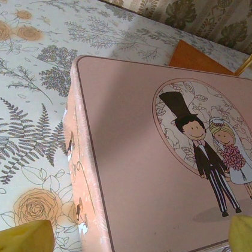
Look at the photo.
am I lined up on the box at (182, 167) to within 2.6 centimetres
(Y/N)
N
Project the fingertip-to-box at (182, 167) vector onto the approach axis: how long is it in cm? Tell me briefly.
Close to 8.8 centimetres.
